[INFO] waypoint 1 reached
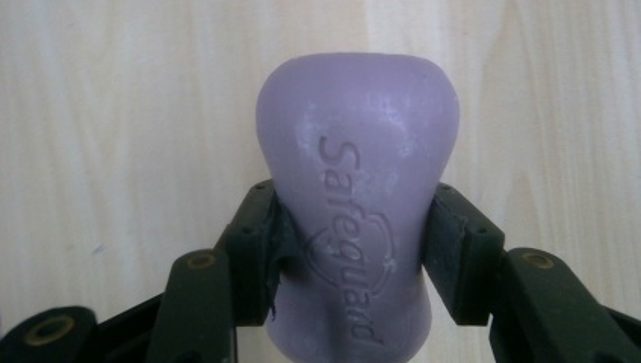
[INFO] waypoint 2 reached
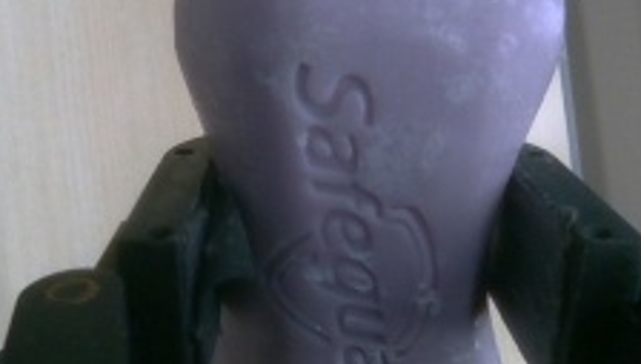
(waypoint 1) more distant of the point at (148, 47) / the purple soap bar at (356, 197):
The point at (148, 47).
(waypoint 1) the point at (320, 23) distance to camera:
151 mm.
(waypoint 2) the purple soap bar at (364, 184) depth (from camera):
75 mm.
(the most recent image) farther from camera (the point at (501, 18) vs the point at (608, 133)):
The point at (608, 133).
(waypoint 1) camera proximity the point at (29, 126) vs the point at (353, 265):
The point at (353, 265).
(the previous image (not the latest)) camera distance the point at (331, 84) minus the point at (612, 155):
-83 mm.
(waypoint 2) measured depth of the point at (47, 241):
167 mm.
